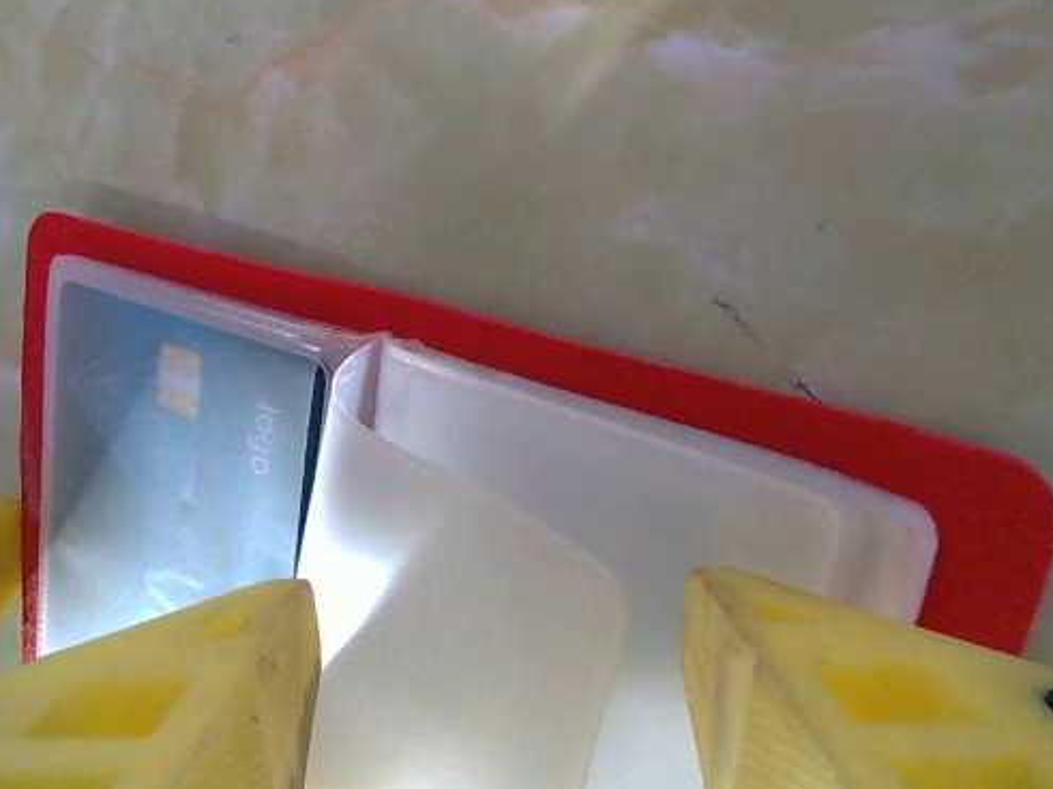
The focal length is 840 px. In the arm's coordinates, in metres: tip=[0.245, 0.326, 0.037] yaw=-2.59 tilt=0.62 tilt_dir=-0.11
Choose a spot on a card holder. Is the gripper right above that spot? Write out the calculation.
Card holder: pixel (470, 629)
Going straight down, the gripper lands at: (565, 560)
Error right in the picture ≈ -0.013 m
Error up in the picture ≈ -0.012 m
Picture right, in the arm's axes = (cos(yaw), sin(yaw)) = (cos(-2.59), sin(-2.59)) = (-0.852, -0.524)
Picture up, in the arm's axes = (-sin(yaw), cos(yaw)) = (0.524, -0.852)
Move = error right * picture right + error up * picture up = -0.013 * (-0.852, -0.524) + (-0.012) * (0.524, -0.852) = (0.005, 0.017) m
New position = tip + move = (0.245, 0.326) + (0.005, 0.017) = (0.250, 0.343) m
Distance to move = sqrt(0.005^2 + 0.017^2) = 0.018 m
Lined up (within 0.02 m)? 0.018 < 0.02, so yes
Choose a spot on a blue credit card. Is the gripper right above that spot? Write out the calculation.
Blue credit card: pixel (185, 421)
Going straight down, the gripper lands at: (565, 560)
Error right in the picture ≈ -0.062 m
Error up in the picture ≈ 0.014 m
Picture right, in the arm's axes = (cos(yaw), sin(yaw)) = (cos(-2.59), sin(-2.59)) = (-0.852, -0.524)
Picture up, in the arm's axes = (-sin(yaw), cos(yaw)) = (0.524, -0.852)
Move = error right * picture right + error up * picture up = -0.062 * (-0.852, -0.524) + 0.014 * (0.524, -0.852) = (0.060, 0.021) m
New position = tip + move = (0.245, 0.326) + (0.060, 0.021) = (0.305, 0.347) m
Distance to move = sqrt(0.060^2 + 0.021^2) = 0.064 m
Lined up (within 0.02 m)? 0.064 >= 0.02, so no
